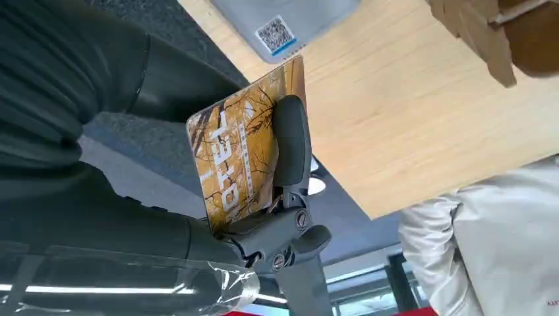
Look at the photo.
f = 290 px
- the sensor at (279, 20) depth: 0.20 m.
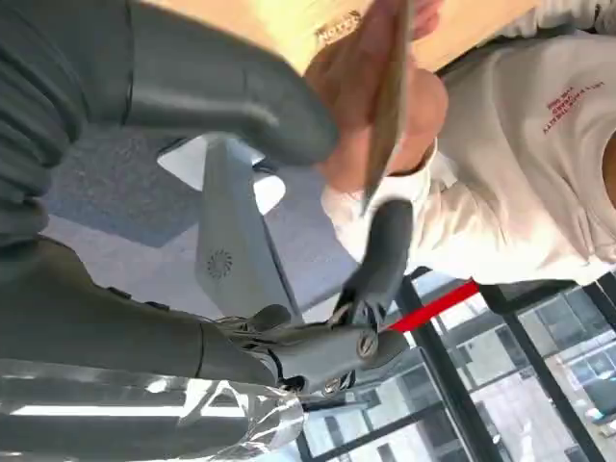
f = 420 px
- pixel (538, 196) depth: 0.58 m.
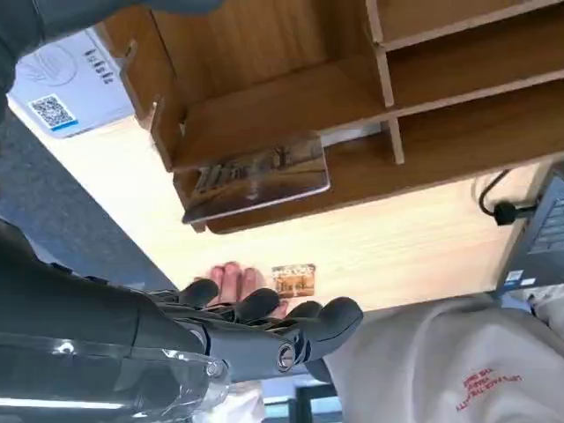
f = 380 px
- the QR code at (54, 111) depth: 0.25 m.
